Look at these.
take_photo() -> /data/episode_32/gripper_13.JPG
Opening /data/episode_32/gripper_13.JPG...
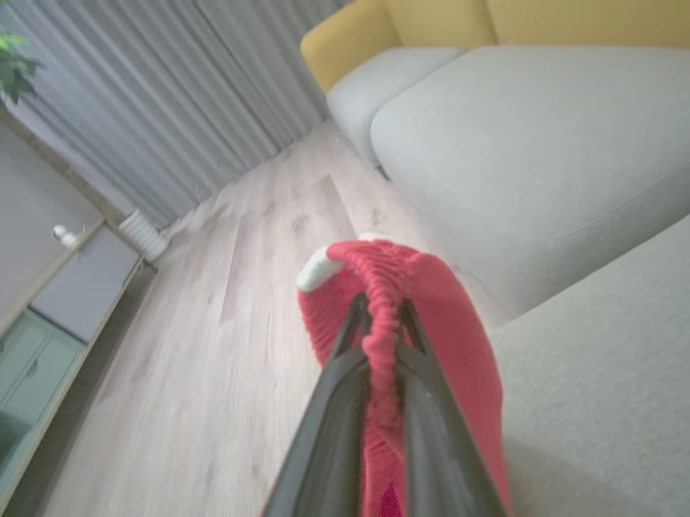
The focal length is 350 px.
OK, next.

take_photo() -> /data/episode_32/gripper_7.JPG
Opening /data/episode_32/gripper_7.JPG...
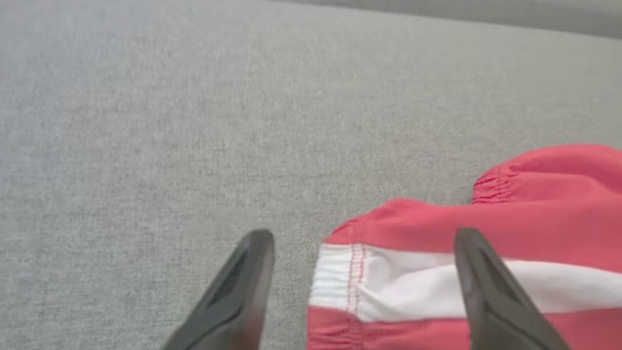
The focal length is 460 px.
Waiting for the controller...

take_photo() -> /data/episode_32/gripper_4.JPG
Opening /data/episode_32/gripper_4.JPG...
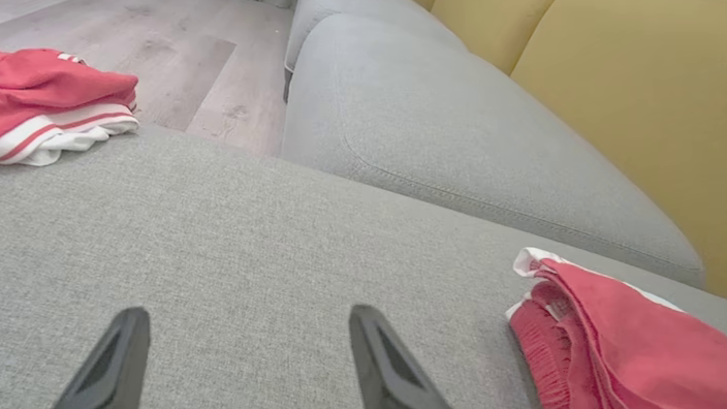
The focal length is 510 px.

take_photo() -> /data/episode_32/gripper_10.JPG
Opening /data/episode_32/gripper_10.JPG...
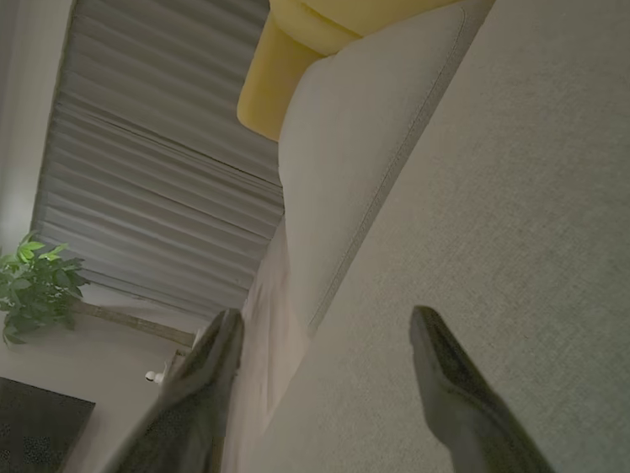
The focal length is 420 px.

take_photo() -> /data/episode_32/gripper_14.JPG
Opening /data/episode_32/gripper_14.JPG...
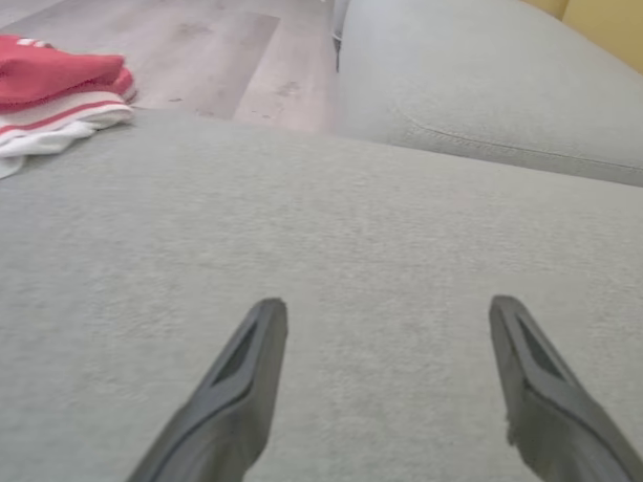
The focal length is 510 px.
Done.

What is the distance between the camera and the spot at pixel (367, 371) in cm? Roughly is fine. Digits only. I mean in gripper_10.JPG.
28
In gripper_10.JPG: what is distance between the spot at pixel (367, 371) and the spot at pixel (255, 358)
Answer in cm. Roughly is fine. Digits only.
249
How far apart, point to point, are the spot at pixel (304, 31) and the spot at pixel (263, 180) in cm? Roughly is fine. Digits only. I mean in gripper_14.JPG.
198
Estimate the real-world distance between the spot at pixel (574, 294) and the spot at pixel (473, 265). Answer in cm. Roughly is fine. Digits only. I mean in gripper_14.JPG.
5
